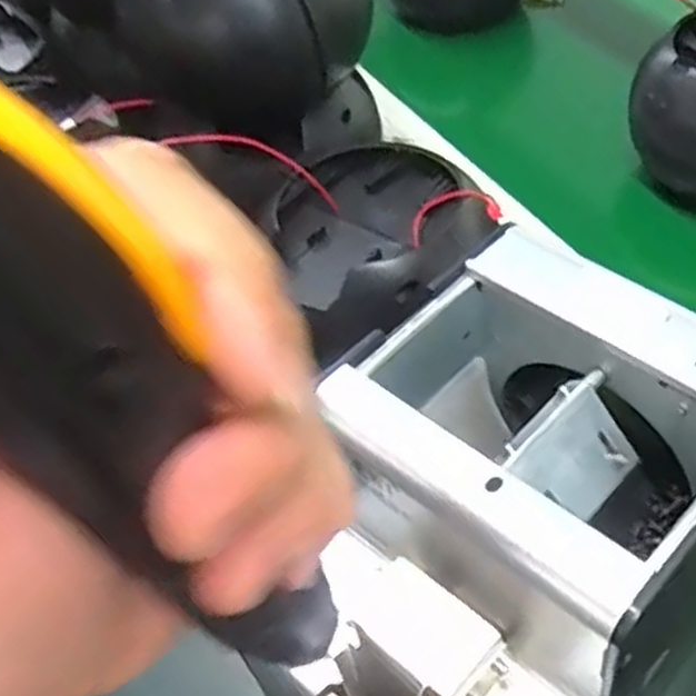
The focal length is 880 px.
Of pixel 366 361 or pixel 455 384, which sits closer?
pixel 366 361

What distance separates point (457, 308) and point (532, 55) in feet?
1.776

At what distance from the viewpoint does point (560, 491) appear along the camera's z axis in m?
0.280

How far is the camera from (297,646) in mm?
214

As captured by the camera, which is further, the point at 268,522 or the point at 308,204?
the point at 308,204

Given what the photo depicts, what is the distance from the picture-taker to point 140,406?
0.184 metres

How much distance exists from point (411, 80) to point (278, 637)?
0.663 m

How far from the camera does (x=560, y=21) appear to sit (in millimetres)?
766

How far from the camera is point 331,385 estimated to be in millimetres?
292

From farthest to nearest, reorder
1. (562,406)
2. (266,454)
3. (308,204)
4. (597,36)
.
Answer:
(597,36) → (308,204) → (562,406) → (266,454)

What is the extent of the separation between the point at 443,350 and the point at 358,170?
0.611ft

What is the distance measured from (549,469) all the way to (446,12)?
0.547 meters

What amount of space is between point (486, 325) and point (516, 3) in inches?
19.43

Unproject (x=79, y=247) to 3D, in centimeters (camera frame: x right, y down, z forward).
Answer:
(-4.3, -1.6, 15.2)

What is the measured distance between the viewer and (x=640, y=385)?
0.296 meters

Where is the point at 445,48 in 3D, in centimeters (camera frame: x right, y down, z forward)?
(8.7, -26.2, 77.7)

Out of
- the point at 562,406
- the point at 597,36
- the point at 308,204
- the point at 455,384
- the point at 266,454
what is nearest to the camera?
the point at 266,454

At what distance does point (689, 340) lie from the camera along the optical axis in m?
0.279

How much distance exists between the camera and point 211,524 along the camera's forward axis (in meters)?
0.154

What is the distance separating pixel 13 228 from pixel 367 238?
32.4 cm

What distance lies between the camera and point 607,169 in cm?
83.2

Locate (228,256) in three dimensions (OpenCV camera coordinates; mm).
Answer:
(-19, -15, 149)

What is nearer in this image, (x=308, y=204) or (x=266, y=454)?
(x=266, y=454)
